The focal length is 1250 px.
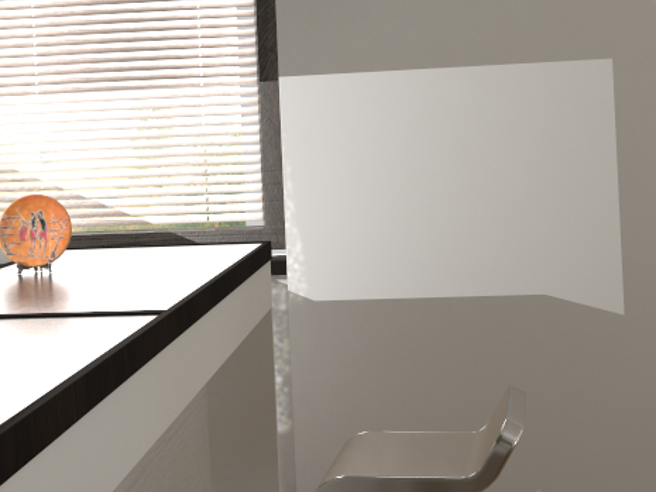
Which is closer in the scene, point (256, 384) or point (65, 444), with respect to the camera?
point (65, 444)

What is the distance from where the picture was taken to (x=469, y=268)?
418 cm

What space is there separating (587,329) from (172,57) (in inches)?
68.5

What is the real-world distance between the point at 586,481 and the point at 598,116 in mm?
1212

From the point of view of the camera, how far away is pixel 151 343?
2055 millimetres

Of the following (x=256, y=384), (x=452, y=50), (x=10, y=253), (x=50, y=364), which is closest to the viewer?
(x=50, y=364)

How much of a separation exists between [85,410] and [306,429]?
267 cm

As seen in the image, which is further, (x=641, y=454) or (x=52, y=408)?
(x=641, y=454)

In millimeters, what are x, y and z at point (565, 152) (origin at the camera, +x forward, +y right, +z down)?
(4127, 778, -307)

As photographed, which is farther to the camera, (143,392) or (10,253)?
(10,253)

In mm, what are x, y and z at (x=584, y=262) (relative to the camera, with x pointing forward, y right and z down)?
(4153, 844, 54)

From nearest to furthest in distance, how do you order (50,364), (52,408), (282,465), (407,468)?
(52,408) → (50,364) → (407,468) → (282,465)

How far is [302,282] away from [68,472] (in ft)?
8.74

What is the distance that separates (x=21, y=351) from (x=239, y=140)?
2690 millimetres

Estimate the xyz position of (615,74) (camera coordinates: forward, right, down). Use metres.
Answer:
(4.09, 0.94, -0.56)

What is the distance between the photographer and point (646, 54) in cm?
408

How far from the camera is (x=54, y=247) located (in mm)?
3058

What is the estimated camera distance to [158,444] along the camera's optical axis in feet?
10.0

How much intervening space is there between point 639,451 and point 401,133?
4.31ft

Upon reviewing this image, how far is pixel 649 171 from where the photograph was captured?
4111 mm

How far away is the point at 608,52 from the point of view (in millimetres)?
4086

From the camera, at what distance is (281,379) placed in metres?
4.38

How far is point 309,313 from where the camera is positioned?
4.24 meters
